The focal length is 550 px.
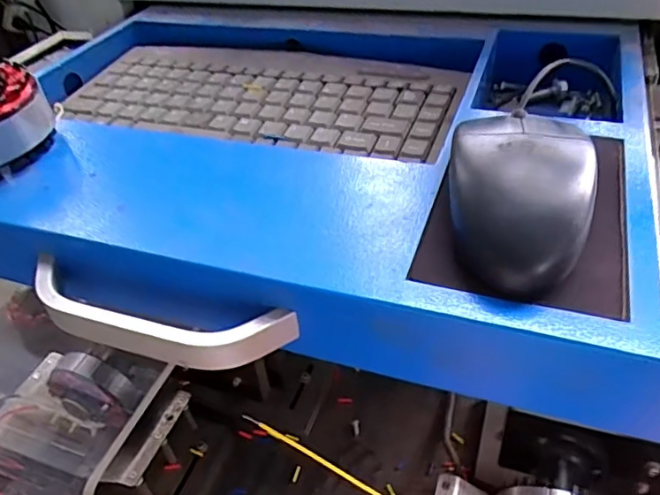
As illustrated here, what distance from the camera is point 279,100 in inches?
15.02

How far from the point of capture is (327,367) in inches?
24.49

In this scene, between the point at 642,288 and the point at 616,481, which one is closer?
the point at 642,288

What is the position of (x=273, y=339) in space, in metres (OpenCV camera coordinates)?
(-0.024, 0.039, 0.233)

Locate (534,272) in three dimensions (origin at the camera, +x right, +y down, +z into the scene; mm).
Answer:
(77, 9, 205)

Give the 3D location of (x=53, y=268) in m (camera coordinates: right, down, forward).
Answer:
(-0.133, 0.010, 0.264)

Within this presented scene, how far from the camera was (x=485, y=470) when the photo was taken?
50.9 cm

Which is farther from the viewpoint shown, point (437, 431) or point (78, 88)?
point (437, 431)

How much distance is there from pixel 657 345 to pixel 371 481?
0.397 m

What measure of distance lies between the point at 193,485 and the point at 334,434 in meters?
0.145

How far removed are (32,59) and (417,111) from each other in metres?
0.451

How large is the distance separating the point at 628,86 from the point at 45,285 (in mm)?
335

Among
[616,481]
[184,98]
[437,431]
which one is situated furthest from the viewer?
[437,431]

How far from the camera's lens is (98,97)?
1.346 ft

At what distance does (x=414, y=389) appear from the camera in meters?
0.596

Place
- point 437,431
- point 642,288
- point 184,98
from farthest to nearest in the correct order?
point 437,431
point 184,98
point 642,288

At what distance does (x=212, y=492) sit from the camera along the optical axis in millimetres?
529

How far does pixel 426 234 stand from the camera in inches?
9.25

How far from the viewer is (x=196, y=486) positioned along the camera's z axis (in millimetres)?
532

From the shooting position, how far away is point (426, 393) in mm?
589

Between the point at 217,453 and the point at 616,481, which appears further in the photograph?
the point at 217,453

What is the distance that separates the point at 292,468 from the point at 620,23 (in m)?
0.477

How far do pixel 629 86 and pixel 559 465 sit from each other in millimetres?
291
